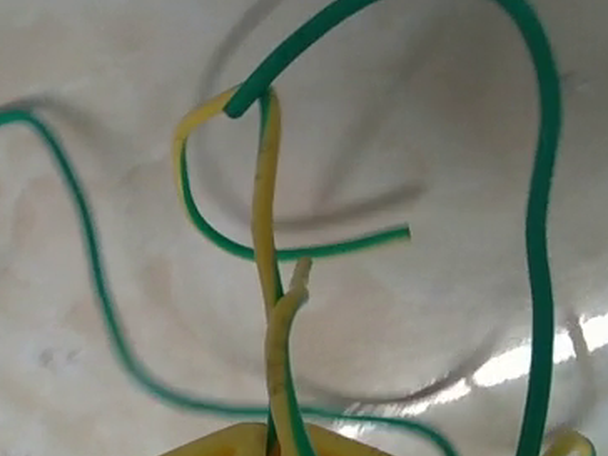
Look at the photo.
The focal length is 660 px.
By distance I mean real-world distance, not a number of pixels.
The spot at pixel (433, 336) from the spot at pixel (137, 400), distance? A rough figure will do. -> 88 millimetres
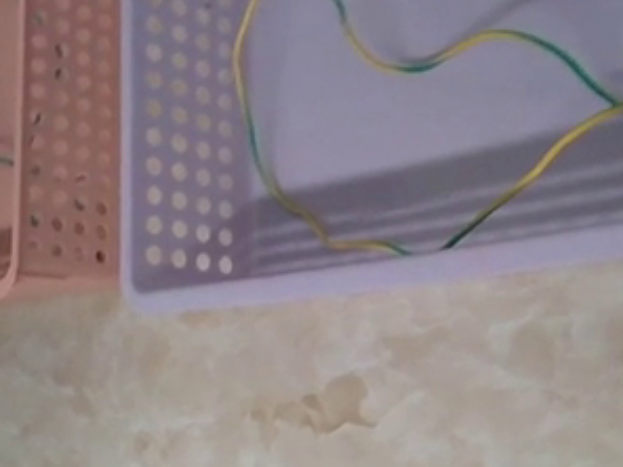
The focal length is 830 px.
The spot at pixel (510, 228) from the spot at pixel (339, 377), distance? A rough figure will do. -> 114 millimetres
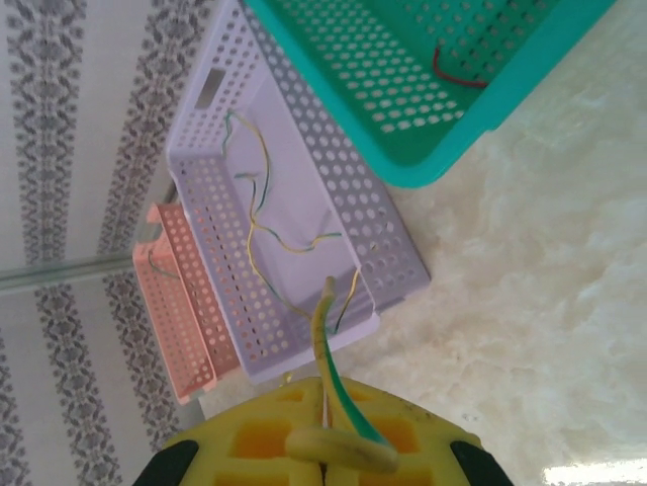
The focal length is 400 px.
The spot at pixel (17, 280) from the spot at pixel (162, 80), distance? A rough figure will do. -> 585 millimetres
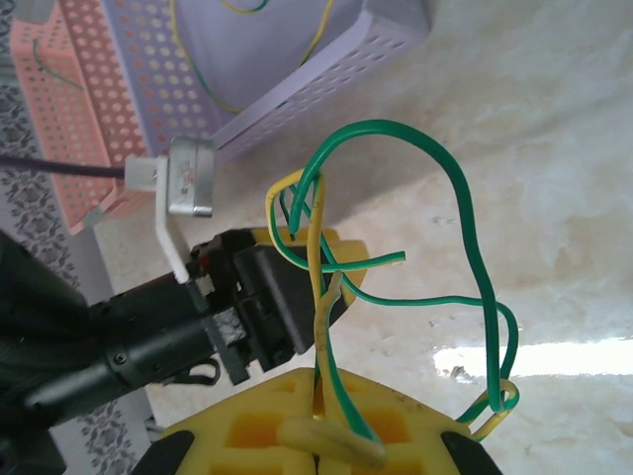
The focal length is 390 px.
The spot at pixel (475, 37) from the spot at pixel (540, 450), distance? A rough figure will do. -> 268 millimetres
